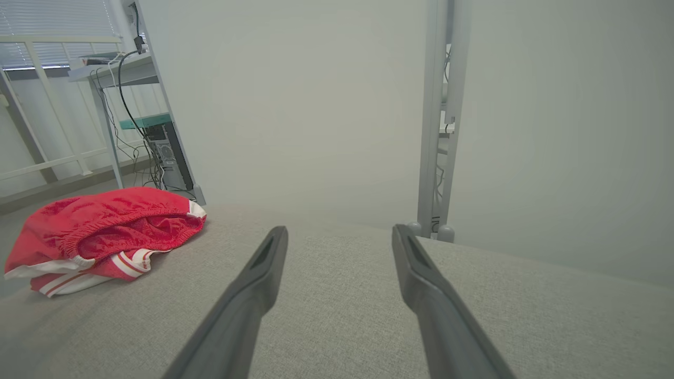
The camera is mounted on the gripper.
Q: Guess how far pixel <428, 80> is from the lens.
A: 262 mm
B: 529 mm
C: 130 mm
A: B
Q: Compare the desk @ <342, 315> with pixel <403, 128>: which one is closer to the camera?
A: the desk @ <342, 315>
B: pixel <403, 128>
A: A
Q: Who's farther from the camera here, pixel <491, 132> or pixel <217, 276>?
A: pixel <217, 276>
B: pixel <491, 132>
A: B
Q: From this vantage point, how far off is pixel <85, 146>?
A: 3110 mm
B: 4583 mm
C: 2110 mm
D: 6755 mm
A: C
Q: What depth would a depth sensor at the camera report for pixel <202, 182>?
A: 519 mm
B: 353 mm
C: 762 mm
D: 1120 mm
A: D
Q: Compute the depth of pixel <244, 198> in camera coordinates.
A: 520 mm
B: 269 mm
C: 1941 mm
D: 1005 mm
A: D
